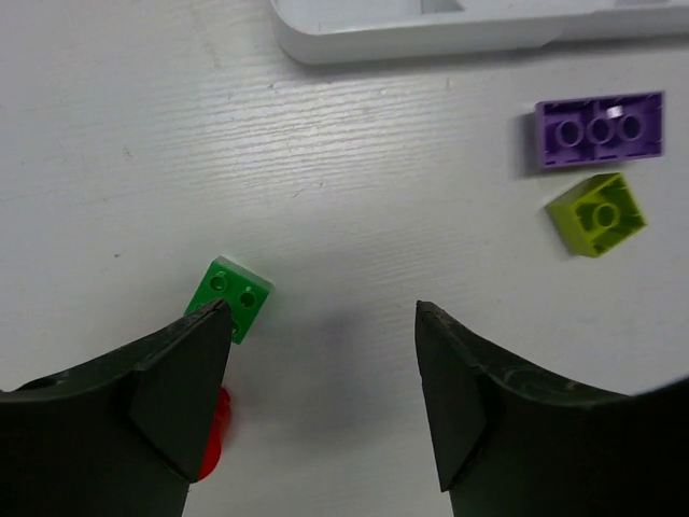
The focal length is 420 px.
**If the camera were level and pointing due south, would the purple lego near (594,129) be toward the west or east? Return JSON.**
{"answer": "west"}

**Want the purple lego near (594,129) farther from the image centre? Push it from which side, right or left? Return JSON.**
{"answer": "left"}

